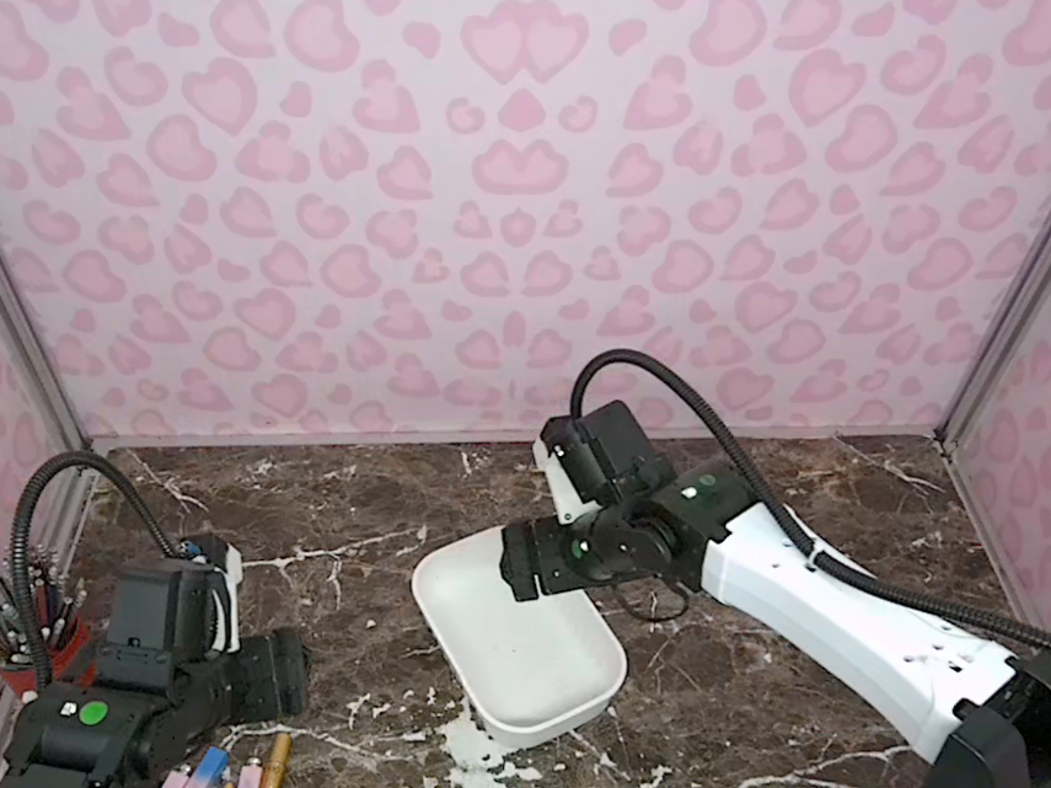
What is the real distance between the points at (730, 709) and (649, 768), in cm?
11.8
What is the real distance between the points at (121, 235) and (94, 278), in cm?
7.1
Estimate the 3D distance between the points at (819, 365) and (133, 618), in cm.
94.5
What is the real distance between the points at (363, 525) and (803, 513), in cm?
55.3
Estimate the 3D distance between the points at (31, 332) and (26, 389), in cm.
8.1
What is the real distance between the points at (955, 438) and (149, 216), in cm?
107.1
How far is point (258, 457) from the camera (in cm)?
122.8
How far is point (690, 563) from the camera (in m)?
0.61
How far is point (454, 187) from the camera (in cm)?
100.7
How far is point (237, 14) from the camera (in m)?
0.88
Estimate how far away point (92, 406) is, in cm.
123.4
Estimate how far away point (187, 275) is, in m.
1.08
